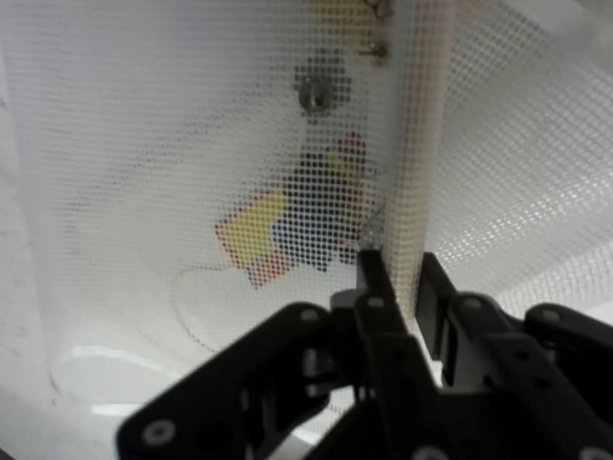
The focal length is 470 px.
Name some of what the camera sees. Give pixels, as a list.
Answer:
- mesh blind (414, 172)

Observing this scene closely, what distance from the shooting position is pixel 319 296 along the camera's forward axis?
0.737 ft

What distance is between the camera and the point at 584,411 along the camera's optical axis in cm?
7.8

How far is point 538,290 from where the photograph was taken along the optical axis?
0.638 feet

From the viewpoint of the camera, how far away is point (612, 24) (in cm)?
13.9

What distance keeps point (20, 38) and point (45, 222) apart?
11.4 cm

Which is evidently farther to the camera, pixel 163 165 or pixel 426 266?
pixel 163 165

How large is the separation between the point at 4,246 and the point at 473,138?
0.308 metres

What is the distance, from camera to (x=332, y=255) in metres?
0.207

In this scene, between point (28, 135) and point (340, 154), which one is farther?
point (28, 135)

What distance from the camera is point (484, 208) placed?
0.180 metres

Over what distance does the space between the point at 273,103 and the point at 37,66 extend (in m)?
0.124

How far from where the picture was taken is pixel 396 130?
151 millimetres

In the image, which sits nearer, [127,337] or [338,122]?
[338,122]

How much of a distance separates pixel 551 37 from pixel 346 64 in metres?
0.065

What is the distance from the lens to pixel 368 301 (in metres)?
0.128

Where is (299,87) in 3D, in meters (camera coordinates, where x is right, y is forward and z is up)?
(-0.003, 0.175, 0.053)

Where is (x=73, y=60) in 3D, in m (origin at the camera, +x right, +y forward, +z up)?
(-0.105, 0.212, 0.077)
